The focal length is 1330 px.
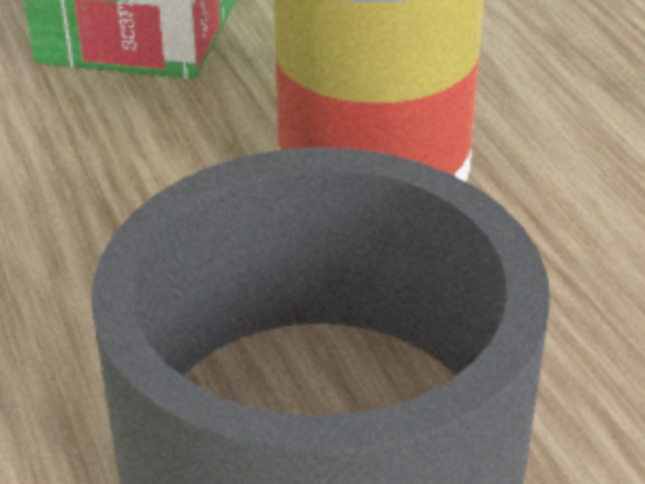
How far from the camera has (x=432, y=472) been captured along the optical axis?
249mm

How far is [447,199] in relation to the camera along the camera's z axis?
11.56 inches

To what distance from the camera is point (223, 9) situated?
17.37 inches

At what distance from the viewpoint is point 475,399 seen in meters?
0.247

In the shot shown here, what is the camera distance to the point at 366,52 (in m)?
0.324

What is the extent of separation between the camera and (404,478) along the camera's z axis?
0.247 meters

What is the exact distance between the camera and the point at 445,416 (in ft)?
0.800

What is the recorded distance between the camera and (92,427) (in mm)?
306

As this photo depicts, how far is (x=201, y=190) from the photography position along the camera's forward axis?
0.297m

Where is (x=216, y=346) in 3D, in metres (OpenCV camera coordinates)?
(-0.026, 0.026, 0.325)
